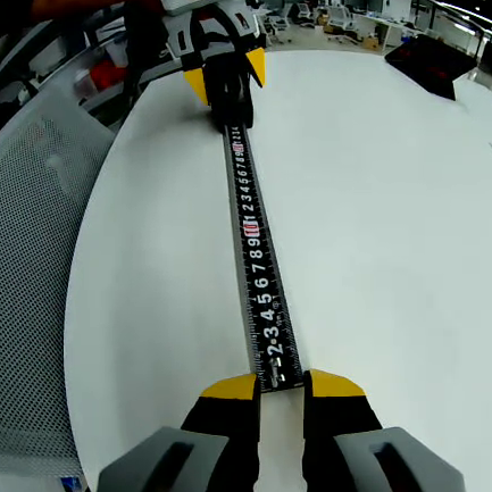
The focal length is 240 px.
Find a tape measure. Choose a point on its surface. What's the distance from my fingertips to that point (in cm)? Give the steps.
Where the fingertips would meet: pixel (290, 363), depth ≈ 12.5 cm
Tape measure: pixel (276, 363), depth ≈ 11.7 cm
Forward = object depth − fingertip depth = 11.7 − 12.5 = -0.8 cm
Right of the fingertips ≈ -0.8 cm
Down from the fingertips ≈ -0.5 cm
Total distance = √(forward² + right² + down²) = √((-0.8)² + (-0.8)² + (-0.5)²) = 1.2 cm
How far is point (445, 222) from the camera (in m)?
0.170
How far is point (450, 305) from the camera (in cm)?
13.8
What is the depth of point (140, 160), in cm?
22.8
